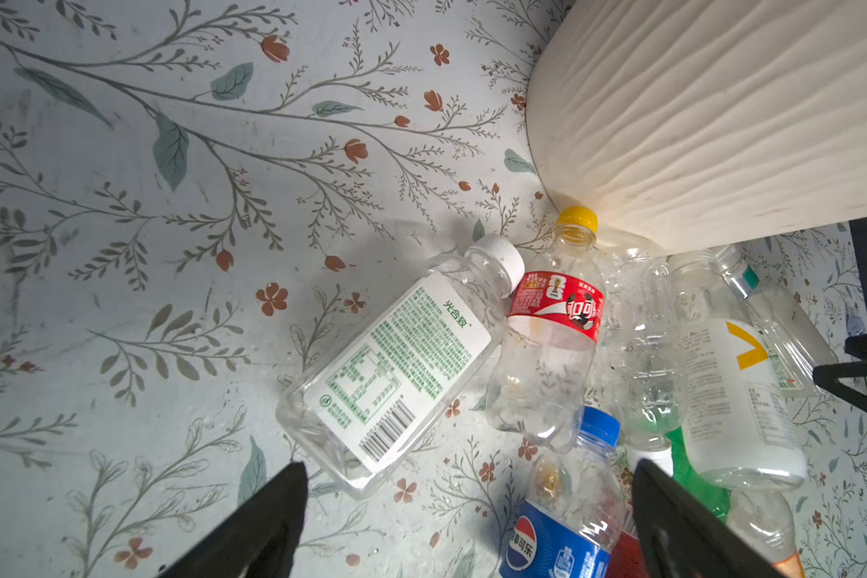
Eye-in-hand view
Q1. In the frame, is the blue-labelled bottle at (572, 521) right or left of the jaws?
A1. right

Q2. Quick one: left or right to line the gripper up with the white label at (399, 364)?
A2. left

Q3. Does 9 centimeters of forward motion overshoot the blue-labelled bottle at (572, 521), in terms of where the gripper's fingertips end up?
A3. yep

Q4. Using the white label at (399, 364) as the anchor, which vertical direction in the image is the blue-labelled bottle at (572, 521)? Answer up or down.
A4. down

